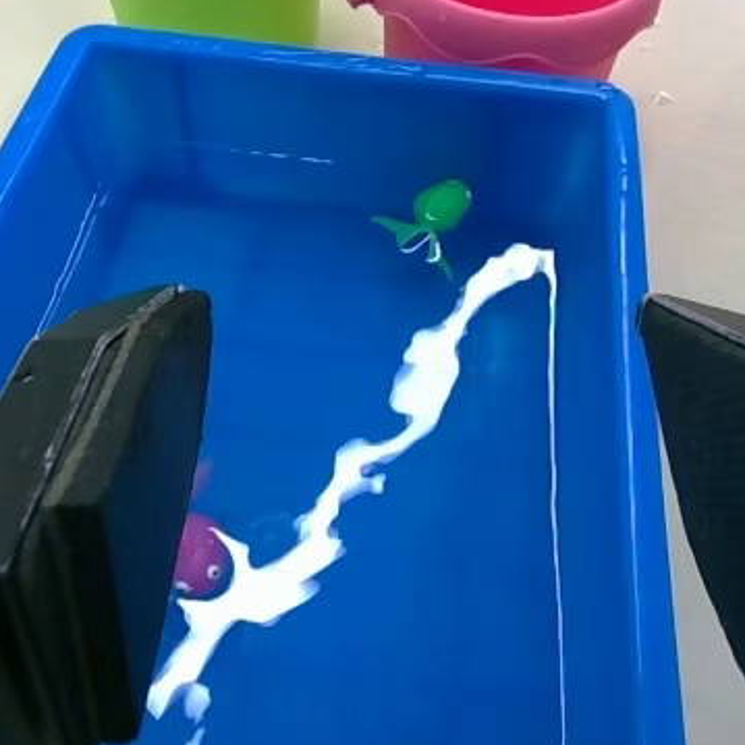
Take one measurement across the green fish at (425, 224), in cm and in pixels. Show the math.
Real size: about 3.0 cm
Edge pixels: (409, 252), (451, 181)
Apparent size = sqrt((451 - 409)^2 + (252 - 181)^2) = 82 px
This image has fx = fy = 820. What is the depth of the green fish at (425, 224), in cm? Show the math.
Depth = focal length * real size / apparent size = 820 * 3.0 / 82 = 30.0 cm
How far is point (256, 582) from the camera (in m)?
0.223
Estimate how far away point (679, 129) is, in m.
0.368
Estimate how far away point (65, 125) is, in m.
0.252
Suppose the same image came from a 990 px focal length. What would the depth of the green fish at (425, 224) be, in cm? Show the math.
Depth = focal length * real size / apparent size = 990 * 3.0 / 82 = 36.2 cm
